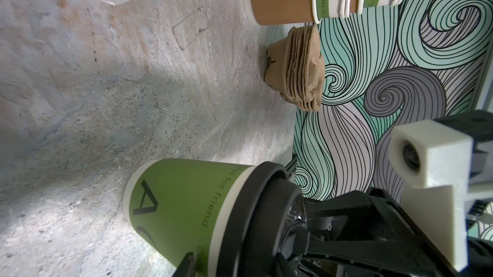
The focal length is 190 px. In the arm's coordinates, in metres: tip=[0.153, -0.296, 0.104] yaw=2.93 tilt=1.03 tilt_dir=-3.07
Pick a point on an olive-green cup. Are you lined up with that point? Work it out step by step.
Olive-green cup: pixel (175, 208)
Spot straight below the gripper: (158, 227)
Error right in the image ≈ 0.003 m
Error up in the image ≈ 0.017 m
Image right, in the arm's axes = (cos(yaw), sin(yaw)) = (cos(2.93), sin(2.93)) = (-0.978, 0.210)
Image up, in the arm's axes = (-sin(yaw), cos(yaw)) = (-0.210, -0.978)
Move = error right × image right + error up × image up = 0.003 × (-0.978, 0.210) + 0.017 × (-0.210, -0.978) = (-0.007, -0.016) m
Goal = tip + move = (0.153, -0.296) + (-0.007, -0.016) = (0.146, -0.312) m
Distance to move = √((-0.007)² + (-0.016)²) = 0.017 m
Lined up (within 0.02 m)? 0.017 < 0.02, so yes
